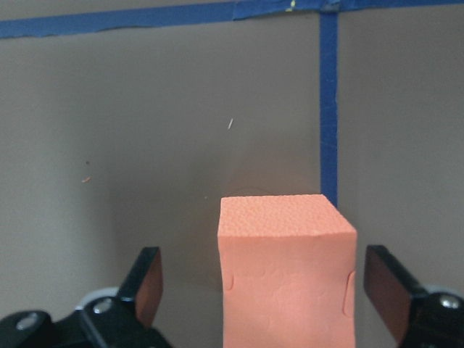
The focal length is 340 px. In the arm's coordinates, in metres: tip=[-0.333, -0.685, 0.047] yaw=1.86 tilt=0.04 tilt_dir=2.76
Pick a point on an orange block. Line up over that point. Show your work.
Orange block: pixel (287, 246)
Spot straight below the gripper: (262, 255)
Offset right in the image ≈ 0.010 m
Offset up in the image ≈ 0.012 m
Image right, in the arm's axes = (cos(yaw), sin(yaw)) = (cos(1.86), sin(1.86)) = (-0.285, 0.958)
Image up, in the arm's axes = (-sin(yaw), cos(yaw)) = (-0.958, -0.285)
Move = offset right × image right + offset up × image up = 0.010 × (-0.285, 0.958) + 0.012 × (-0.958, -0.285) = (-0.014, 0.006) m
Goal = tip + move = (-0.333, -0.685) + (-0.014, 0.006) = (-0.347, -0.679) m
Distance to move = √((-0.014)² + 0.006²) = 0.015 m
Lined up to begin with (within 0.02 m)? 0.015 < 0.02, so yes
